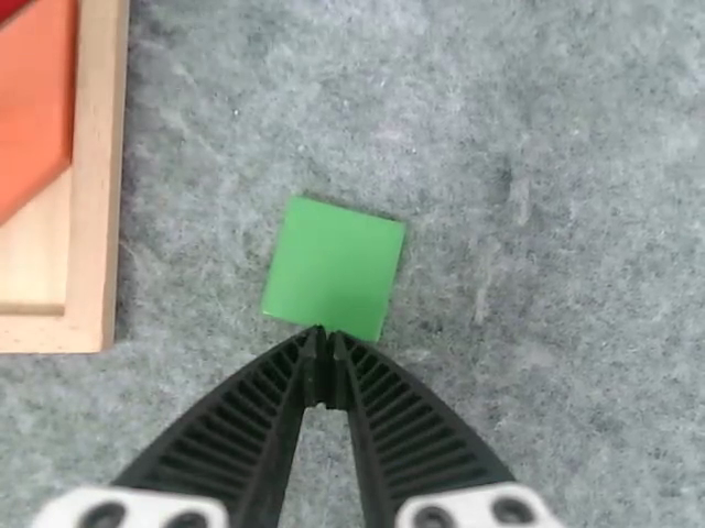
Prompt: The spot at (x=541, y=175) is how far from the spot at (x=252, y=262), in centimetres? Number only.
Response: 9.5

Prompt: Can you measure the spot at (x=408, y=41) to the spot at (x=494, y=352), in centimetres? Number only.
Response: 10.1

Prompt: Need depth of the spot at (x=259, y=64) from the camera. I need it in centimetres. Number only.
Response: 14.9

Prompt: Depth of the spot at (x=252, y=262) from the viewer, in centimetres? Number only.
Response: 14.6

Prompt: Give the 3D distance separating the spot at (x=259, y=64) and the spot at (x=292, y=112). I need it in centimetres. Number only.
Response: 1.7

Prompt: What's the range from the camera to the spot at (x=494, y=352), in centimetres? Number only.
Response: 15.6

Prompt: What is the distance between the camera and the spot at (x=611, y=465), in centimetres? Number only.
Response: 16.0

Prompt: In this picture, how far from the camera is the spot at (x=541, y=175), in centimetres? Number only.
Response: 16.0

